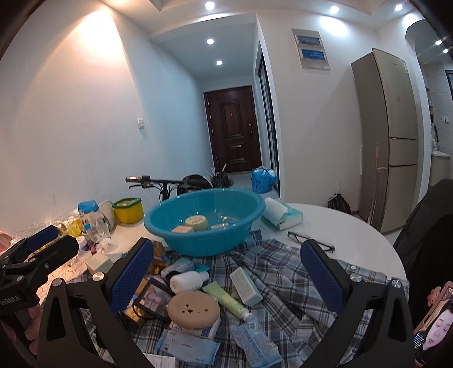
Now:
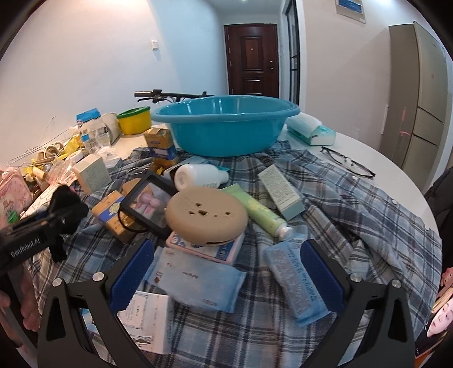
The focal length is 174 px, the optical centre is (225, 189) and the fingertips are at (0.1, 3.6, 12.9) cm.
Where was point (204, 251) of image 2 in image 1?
[194, 331]
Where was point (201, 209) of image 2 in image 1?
[189, 308]
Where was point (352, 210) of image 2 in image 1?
[299, 294]
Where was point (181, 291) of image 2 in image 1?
[182, 354]
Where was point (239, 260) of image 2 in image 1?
[218, 334]
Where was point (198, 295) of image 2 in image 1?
[192, 356]
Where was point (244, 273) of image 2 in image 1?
[219, 344]
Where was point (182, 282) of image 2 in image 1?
[182, 350]
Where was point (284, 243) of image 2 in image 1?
[243, 326]
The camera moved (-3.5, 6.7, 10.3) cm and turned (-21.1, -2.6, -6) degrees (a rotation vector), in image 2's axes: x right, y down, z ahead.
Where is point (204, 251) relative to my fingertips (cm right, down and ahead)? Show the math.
In image 1: (194, 331)
Lens distortion: too large to triangulate
Depth by eye ≈ 15.9 cm
Right of the camera ≈ -2.0 cm
Down from the camera ≈ 6.0 cm
From the fingertips = (right, down, depth) − fingertips = (-2.0, 6.0, 15.9) − (0.1, 3.6, 12.9) = (-2.1, 2.4, 3.0) cm
Between the fingers? no
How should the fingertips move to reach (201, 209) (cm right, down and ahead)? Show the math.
In image 1: (189, 308)
Lens distortion: too large to triangulate
Depth by eye ≈ 16.6 cm
Right of the camera = (x − centre x) × depth ÷ focal length = (201 − 225) × 16.6 ÷ 174 = -2.3 cm
Down from the camera = (y − centre y) × depth ÷ focal length = (209 − 189) × 16.6 ÷ 174 = 1.9 cm
From the fingertips = (right, down, depth) − fingertips = (-2.3, 1.9, 16.6) − (0.1, 3.6, 12.9) = (-2.4, -1.7, 3.7) cm
Between the fingers? no
